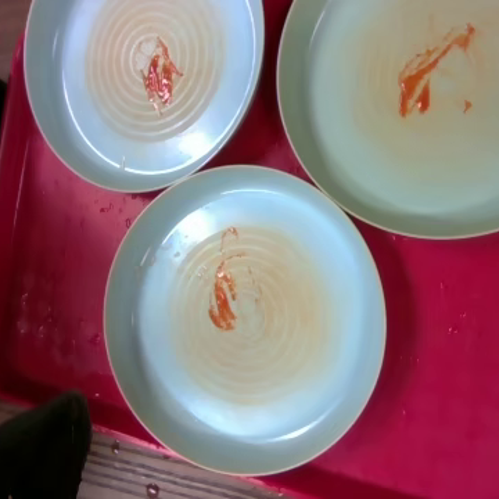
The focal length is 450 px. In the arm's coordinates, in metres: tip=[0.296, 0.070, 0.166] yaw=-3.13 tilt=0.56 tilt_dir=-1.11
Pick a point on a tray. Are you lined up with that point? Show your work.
Tray: pixel (489, 295)
Where the gripper would land: (381, 331)
Gap right in the picture ≈ 0.058 m
Gap up in the picture ≈ 0.020 m
Picture right, in the arm's axes = (cos(yaw), sin(yaw)) = (cos(-3.13), sin(-3.13)) = (-1.000, -0.012)
Picture up, in the arm's axes = (-sin(yaw), cos(yaw)) = (0.012, -1.000)
Move = gap right × picture right + gap up × picture up = 0.058 × (-1.000, -0.012) + 0.020 × (0.012, -1.000) = (-0.058, -0.021) m
Goal = tip + move = (0.296, 0.070) + (-0.058, -0.021) = (0.238, 0.049) m
Length of the move = √((-0.058)² + (-0.021)²) = 0.062 m
Lined up (within 0.02 m)? 0.062 ≥ 0.02, so no
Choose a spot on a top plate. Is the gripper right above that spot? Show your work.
Top plate: pixel (144, 64)
Where the gripper would land: (381, 331)
Gap right in the picture ≈ -0.161 m
Gap up in the picture ≈ 0.175 m
Picture right, in the arm's axes = (cos(yaw), sin(yaw)) = (cos(-3.13), sin(-3.13)) = (-1.000, -0.012)
Picture up, in the arm's axes = (-sin(yaw), cos(yaw)) = (0.012, -1.000)
Move = gap right × picture right + gap up × picture up = -0.161 × (-1.000, -0.012) + 0.175 × (0.012, -1.000) = (0.163, -0.173) m
Goal = tip + move = (0.296, 0.070) + (0.163, -0.173) = (0.459, -0.103) m
Length of the move = √(0.163² + (-0.173)²) = 0.238 m
Lined up (within 0.02 m)? 0.238 ≥ 0.02, so no
